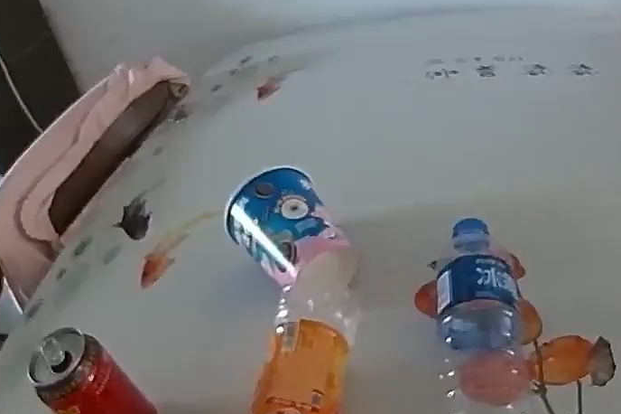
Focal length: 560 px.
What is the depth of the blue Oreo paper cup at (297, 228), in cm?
50.1
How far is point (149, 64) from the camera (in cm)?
84.4
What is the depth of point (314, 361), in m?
0.39
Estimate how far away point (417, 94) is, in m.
0.73
